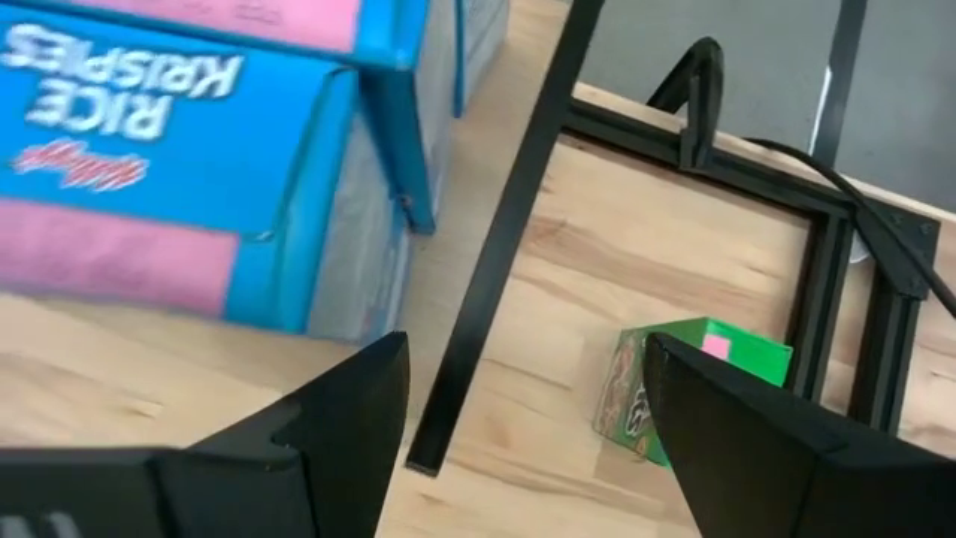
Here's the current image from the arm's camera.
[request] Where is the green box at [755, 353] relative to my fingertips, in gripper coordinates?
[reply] Right: 11.3 cm, then down: 5.7 cm, then forward: 9.8 cm
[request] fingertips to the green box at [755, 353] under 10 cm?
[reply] Nope
